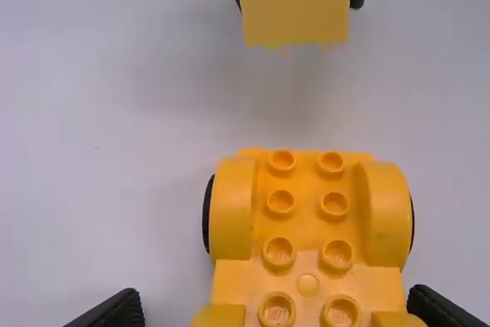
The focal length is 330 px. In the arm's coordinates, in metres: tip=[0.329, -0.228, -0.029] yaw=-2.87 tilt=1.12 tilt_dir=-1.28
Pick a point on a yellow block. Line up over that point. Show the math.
Yellow block: pixel (281, 13)
Spot straight below the gripper: (275, 304)
Offset right in the picture ≈ 0.005 m
Offset up in the picture ≈ 0.064 m
Picture right, in the arm's axes = (cos(yaw), sin(yaw)) = (cos(-2.87), sin(-2.87)) = (-0.963, -0.268)
Picture up, in the arm's axes = (-sin(yaw), cos(yaw)) = (0.268, -0.963)
Move = offset right * picture right + offset up * picture up = 0.005 * (-0.963, -0.268) + 0.064 * (0.268, -0.963) = (0.012, -0.063) m
Goal = tip + move = (0.329, -0.228) + (0.012, -0.063) = (0.341, -0.291) m
Length of the move = sqrt(0.012^2 + (-0.063)^2) = 0.064 m
Already lined up (within 0.02 m)? 0.064 >= 0.02, so no
